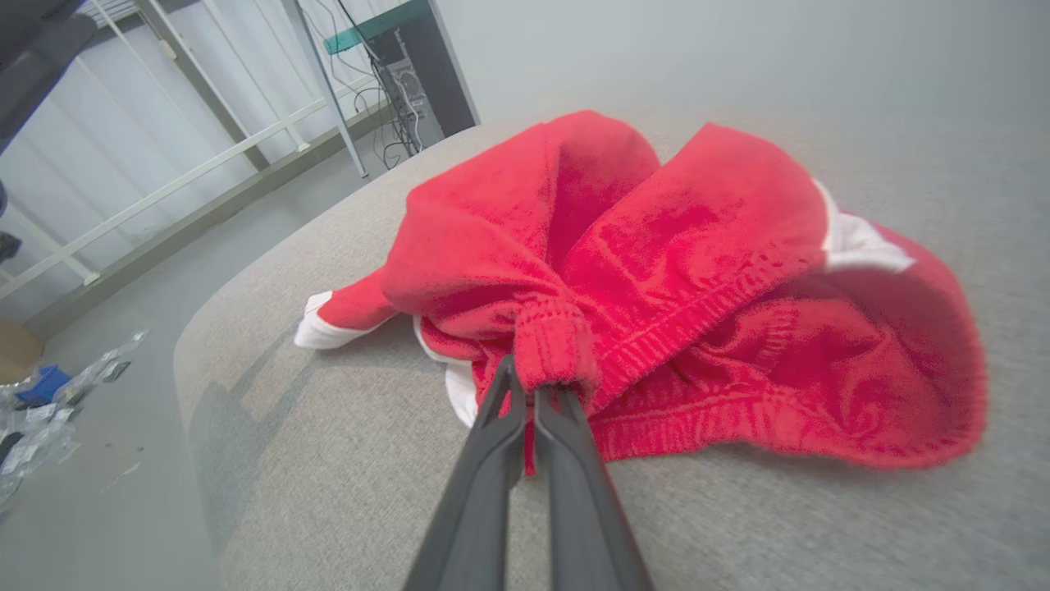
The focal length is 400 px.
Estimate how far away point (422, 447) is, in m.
0.177
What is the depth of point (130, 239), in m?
1.603
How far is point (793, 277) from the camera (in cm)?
11.4
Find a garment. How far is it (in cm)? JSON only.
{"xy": [738, 317], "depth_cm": 12.5}
